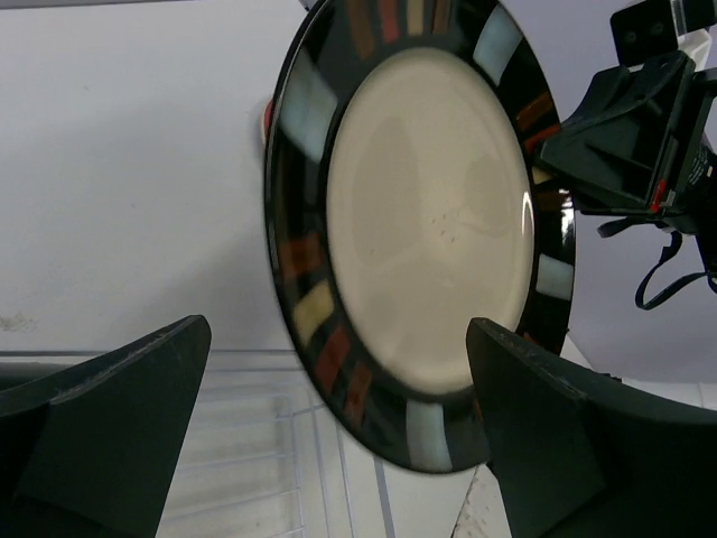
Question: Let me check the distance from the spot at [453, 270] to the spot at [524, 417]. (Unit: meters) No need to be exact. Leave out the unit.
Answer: 0.12

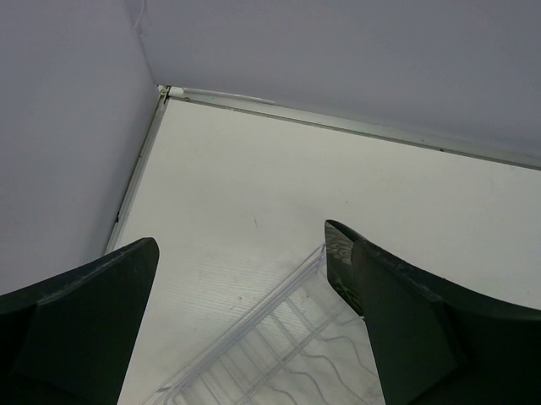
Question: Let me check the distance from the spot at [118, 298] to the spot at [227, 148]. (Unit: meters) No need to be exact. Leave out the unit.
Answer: 0.45

